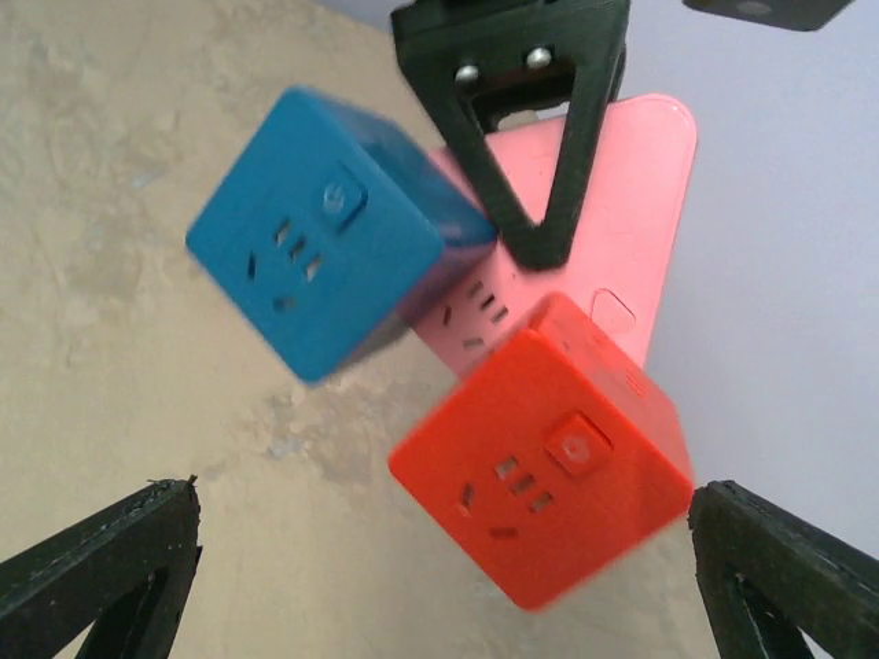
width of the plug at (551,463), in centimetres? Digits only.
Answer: 7.5
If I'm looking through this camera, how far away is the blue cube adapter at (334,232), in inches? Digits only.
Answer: 5.4
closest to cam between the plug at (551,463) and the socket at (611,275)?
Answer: plug
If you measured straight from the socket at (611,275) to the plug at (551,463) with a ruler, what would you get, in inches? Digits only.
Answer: 2.8
